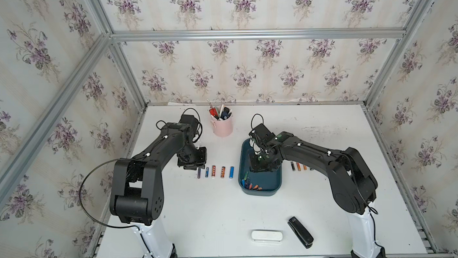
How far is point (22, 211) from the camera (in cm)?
60.9
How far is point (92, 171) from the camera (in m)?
0.47
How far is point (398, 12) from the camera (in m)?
0.93
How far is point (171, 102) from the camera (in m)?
1.25
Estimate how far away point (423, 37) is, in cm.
91.0
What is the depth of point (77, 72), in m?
0.77
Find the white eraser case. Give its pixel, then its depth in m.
(255, 235), 0.798 m
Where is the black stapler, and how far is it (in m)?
(304, 237), 0.786 m
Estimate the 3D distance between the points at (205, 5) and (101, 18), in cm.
38.9
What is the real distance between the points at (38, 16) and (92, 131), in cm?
39.7
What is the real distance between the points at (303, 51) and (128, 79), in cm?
81.8
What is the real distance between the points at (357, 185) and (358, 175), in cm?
3.0
